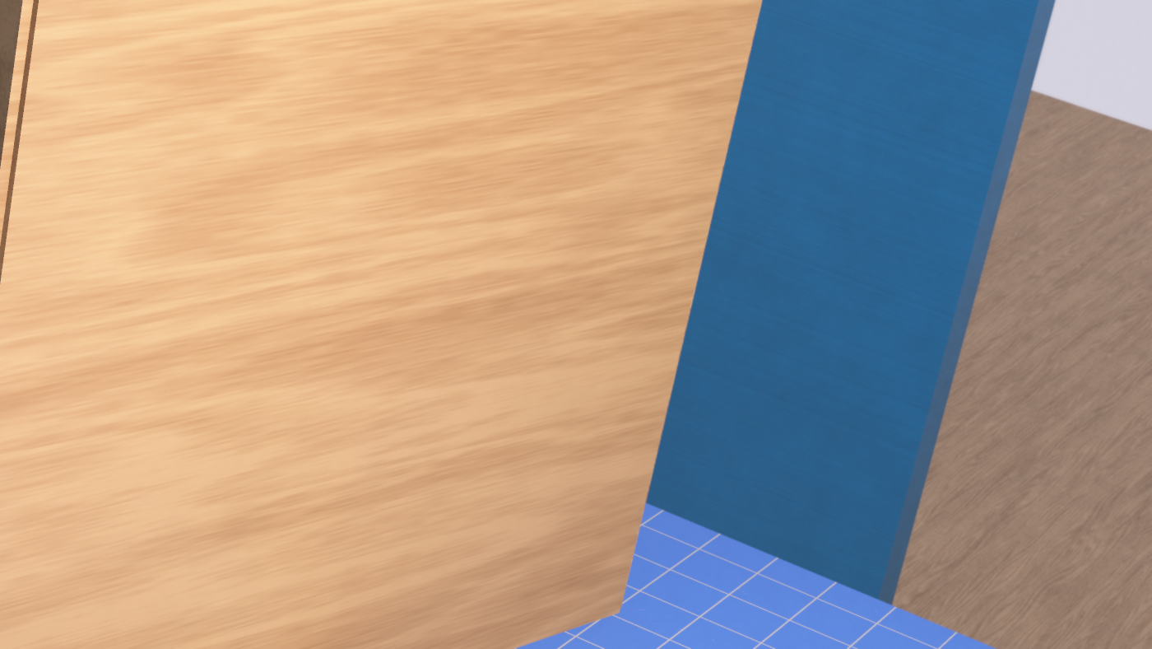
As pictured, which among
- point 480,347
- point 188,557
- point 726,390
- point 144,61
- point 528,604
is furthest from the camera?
point 726,390

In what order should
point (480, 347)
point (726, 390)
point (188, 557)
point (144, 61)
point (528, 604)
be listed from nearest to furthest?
point (144, 61) < point (188, 557) < point (480, 347) < point (528, 604) < point (726, 390)

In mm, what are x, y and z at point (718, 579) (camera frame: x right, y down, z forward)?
(91, 162, 1849)

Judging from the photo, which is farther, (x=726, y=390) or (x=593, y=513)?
(x=726, y=390)

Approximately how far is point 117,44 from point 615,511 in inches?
21.70

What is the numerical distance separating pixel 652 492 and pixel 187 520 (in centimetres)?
157.0

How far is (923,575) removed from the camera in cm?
383.5

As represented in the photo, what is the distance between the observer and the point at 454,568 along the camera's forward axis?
64.32 inches

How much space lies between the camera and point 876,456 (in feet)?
9.39

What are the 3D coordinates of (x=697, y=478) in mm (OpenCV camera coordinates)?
(124, 157, 2964)

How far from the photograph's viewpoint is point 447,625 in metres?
1.65

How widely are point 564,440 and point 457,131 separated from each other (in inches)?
9.79

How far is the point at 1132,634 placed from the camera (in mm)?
3795

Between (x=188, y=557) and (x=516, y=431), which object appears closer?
(x=188, y=557)

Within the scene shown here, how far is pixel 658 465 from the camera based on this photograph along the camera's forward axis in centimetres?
298.2

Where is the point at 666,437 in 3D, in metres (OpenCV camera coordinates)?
(0.093, 0.115, 2.969)

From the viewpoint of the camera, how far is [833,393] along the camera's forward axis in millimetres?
2867

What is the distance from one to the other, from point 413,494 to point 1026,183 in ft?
13.39

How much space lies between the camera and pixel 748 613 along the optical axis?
181.4cm

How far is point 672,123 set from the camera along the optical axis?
5.313 feet

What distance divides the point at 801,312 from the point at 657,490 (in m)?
0.26

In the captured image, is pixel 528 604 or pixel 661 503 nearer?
pixel 528 604

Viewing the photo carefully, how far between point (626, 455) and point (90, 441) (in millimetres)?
429
